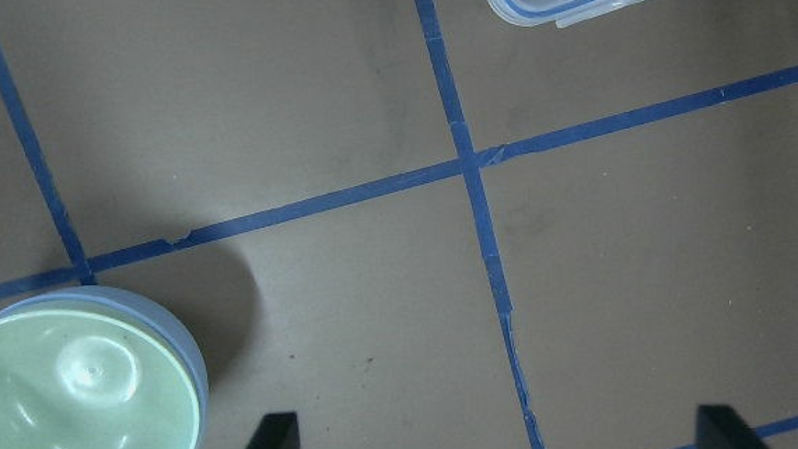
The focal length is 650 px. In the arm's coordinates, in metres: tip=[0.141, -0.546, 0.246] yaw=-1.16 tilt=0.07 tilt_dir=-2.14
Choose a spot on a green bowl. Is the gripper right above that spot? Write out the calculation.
Green bowl: at (98, 420)
Going straight down, the gripper lands at: (448, 214)
Error right in the picture ≈ -0.224 m
Error up in the picture ≈ -0.124 m
Picture right, in the arm's axes = (cos(yaw), sin(yaw)) = (cos(-1.16), sin(-1.16)) = (0.399, -0.917)
Picture up, in the arm's axes = (-sin(yaw), cos(yaw)) = (0.917, 0.399)
Move = error right * picture right + error up * picture up = -0.224 * (0.399, -0.917) + (-0.124) * (0.917, 0.399) = (-0.203, 0.156) m
Target = tip + move = (0.141, -0.546) + (-0.203, 0.156) = (-0.062, -0.390) m
Length of the move = sqrt((-0.203)^2 + 0.156^2) = 0.256 m
Lined up (within 0.02 m)? 0.256 >= 0.02, so no
